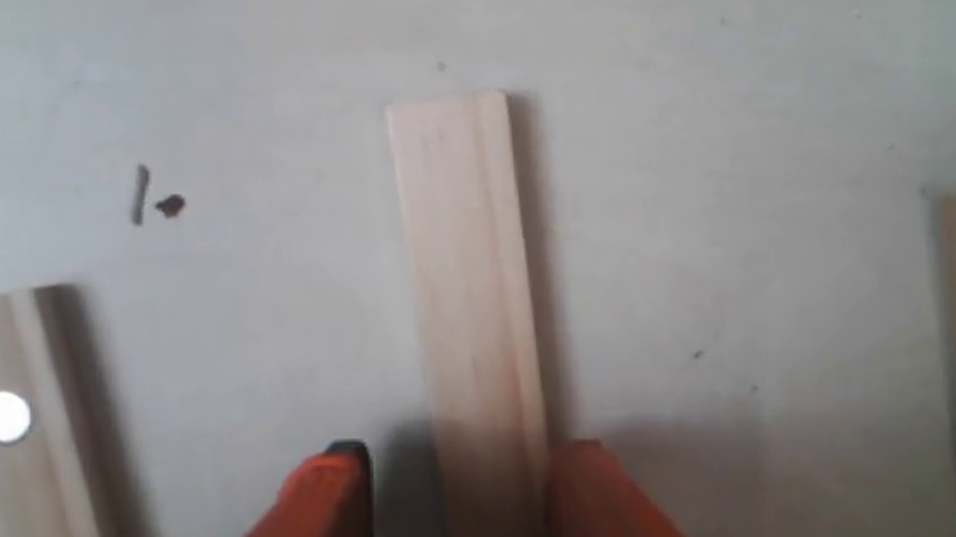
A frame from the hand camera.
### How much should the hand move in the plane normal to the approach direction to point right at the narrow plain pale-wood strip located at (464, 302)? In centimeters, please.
Left by 0.1 centimeters, up by 2.5 centimeters.

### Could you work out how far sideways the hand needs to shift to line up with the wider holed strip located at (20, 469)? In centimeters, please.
Left by 6.6 centimeters.

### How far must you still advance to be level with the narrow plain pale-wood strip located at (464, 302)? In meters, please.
Approximately 0.015 meters.

